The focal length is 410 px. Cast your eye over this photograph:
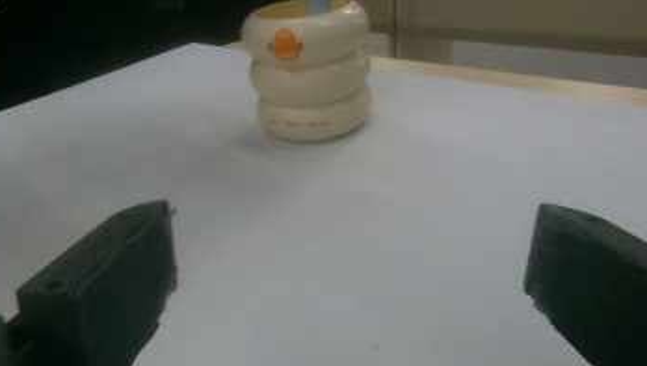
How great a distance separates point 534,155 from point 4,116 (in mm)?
561

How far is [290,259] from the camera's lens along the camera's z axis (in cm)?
23.0

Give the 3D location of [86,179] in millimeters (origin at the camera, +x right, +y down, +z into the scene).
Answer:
(-197, -3, 329)

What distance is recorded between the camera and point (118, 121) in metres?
0.423

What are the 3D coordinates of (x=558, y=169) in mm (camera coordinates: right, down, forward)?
(158, -9, 276)

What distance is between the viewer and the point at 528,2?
1.469 metres

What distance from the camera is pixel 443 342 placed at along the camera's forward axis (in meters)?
0.177

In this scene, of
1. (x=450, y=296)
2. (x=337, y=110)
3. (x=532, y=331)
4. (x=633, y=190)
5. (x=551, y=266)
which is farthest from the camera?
(x=337, y=110)

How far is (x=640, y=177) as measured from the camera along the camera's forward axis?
0.857 feet

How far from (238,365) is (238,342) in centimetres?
1.2

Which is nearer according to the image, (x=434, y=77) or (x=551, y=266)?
(x=551, y=266)

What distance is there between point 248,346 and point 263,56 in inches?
8.34

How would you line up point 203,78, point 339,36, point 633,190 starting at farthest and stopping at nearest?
point 203,78 → point 339,36 → point 633,190

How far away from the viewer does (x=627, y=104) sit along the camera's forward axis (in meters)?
0.345

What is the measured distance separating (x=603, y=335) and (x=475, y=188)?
201 millimetres

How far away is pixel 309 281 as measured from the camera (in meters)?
0.214

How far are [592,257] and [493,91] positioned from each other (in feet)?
1.141

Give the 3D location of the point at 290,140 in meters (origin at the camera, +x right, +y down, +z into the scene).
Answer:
(-0.028, -0.036, 0.345)

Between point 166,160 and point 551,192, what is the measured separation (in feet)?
0.955

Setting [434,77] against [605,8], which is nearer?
[434,77]

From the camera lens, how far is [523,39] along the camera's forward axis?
1.547 meters

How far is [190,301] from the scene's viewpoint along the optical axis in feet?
0.691

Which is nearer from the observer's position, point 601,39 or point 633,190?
point 633,190
